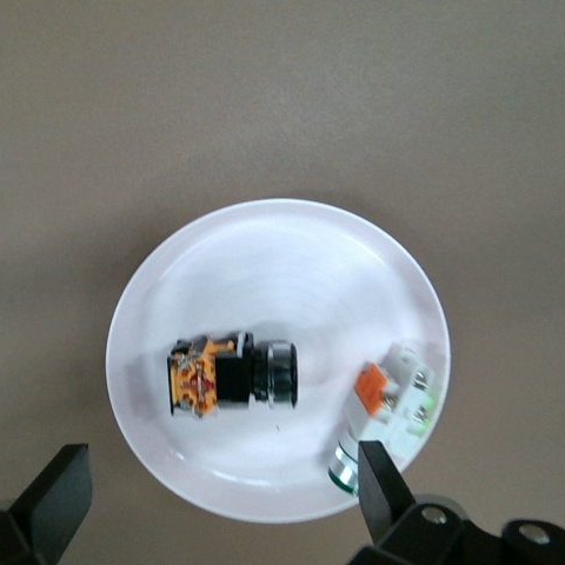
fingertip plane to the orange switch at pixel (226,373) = 2.7 inches
